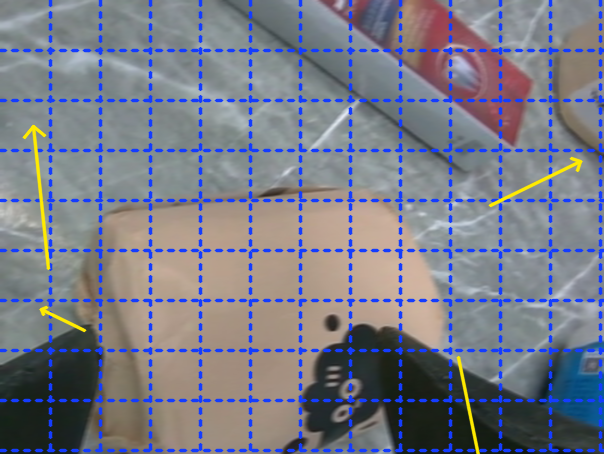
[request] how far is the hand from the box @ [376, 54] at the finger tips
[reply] about 20.6cm
